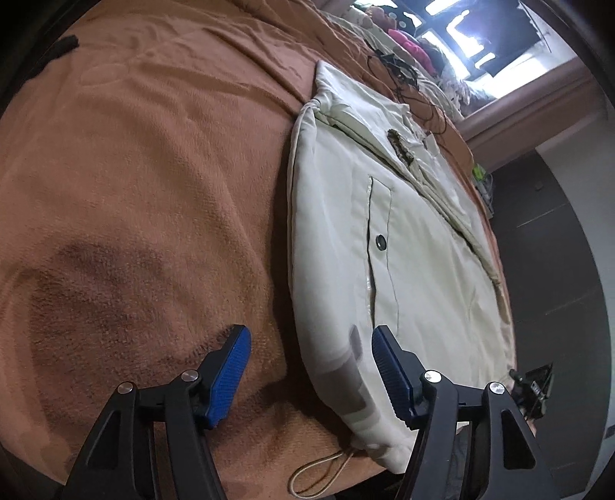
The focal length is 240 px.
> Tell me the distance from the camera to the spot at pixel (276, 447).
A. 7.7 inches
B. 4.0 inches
B
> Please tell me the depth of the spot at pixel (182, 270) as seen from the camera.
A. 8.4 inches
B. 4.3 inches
B
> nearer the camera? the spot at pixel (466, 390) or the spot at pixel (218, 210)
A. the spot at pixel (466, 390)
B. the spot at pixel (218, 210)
A
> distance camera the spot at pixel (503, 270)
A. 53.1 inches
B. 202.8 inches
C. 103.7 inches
A
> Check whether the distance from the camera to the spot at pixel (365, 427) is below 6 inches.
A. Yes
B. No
A
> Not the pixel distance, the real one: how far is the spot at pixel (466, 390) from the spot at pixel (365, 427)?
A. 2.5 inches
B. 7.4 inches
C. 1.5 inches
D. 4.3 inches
A
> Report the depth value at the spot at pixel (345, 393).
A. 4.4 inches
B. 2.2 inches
A
